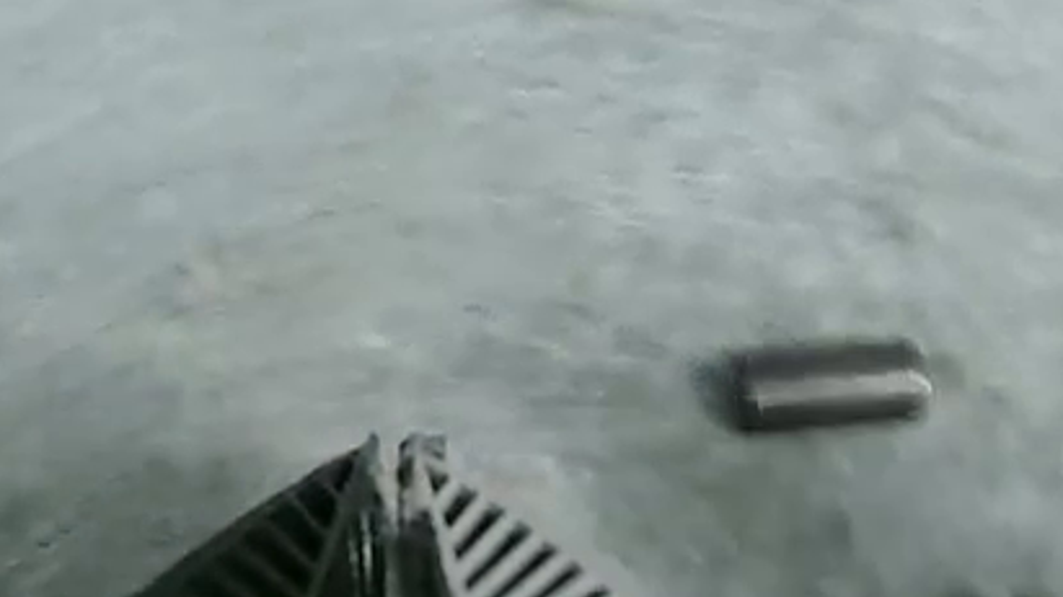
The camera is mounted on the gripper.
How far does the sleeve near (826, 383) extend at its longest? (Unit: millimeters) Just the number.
41
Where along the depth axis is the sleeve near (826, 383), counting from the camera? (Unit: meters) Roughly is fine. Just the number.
0.22
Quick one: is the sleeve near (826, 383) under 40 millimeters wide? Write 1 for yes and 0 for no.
1
